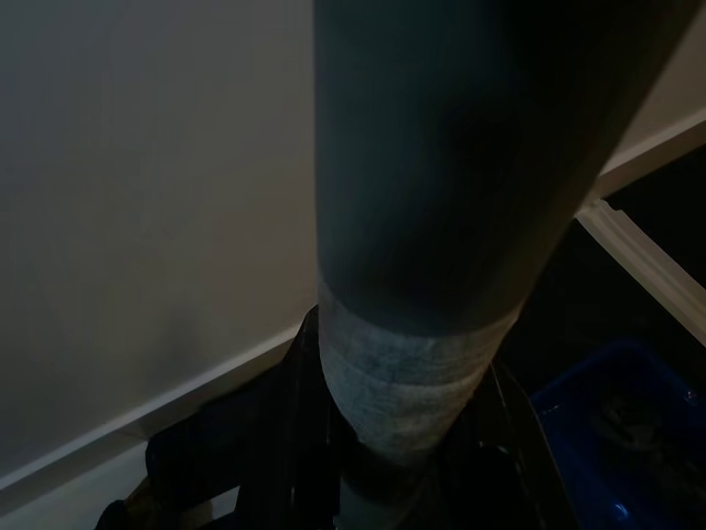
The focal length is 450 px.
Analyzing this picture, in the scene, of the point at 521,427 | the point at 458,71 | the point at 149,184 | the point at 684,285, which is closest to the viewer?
the point at 458,71

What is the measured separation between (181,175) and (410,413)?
0.410 m

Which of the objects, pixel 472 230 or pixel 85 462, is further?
pixel 85 462

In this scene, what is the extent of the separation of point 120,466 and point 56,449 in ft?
0.333

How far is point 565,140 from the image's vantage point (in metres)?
0.041

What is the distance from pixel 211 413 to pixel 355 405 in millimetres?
758

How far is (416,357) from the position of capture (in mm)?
55

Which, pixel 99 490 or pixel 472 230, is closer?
pixel 472 230

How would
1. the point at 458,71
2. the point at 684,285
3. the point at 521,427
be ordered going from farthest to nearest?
the point at 684,285, the point at 521,427, the point at 458,71

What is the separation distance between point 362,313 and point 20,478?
903 millimetres

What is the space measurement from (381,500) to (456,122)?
66mm

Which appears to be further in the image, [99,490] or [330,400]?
[99,490]

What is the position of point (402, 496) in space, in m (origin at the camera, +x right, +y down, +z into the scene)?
(0.008, 0.041, 0.079)

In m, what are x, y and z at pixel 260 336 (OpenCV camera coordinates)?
(-0.148, 0.113, 0.704)

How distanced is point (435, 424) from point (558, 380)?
2.203 ft

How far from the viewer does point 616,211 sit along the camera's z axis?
0.816 meters

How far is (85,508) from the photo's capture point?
73.3cm

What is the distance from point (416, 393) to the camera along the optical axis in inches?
2.29

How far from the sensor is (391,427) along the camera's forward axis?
0.063m

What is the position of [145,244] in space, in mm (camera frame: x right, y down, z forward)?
(-217, -20, 463)

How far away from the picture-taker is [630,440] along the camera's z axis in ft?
2.005

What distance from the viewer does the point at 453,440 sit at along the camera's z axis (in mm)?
69

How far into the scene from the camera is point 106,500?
0.733 metres
